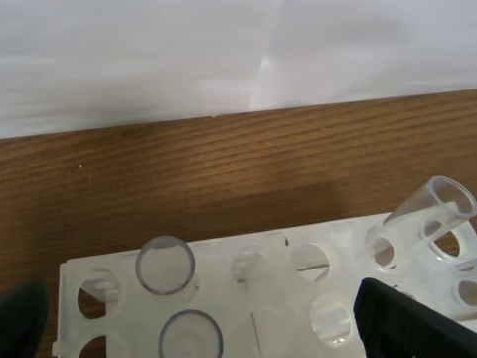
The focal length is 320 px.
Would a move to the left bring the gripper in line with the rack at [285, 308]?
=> nope
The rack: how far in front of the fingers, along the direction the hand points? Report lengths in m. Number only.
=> 0.024
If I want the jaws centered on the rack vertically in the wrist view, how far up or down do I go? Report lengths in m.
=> down 0.029
